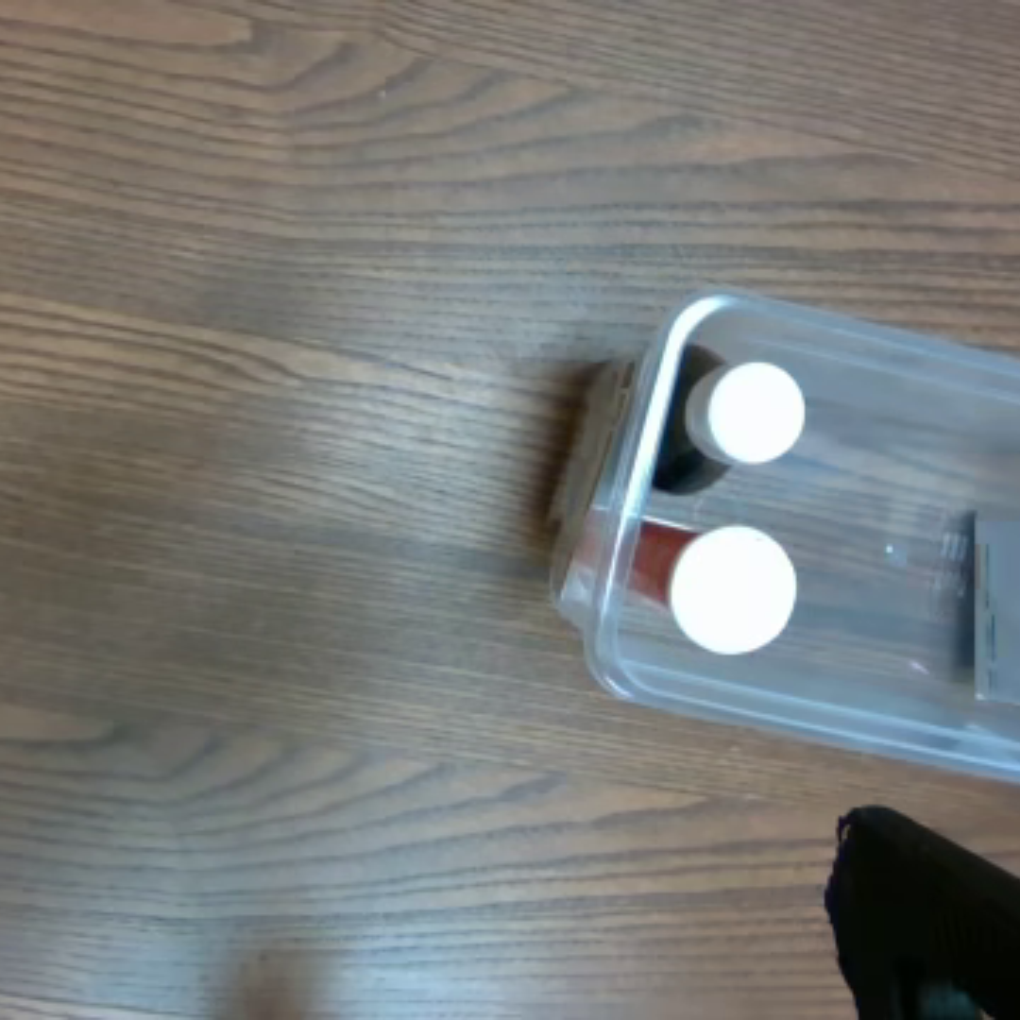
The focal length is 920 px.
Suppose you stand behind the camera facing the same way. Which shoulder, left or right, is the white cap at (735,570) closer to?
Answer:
right
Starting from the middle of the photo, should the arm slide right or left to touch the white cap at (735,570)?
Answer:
right
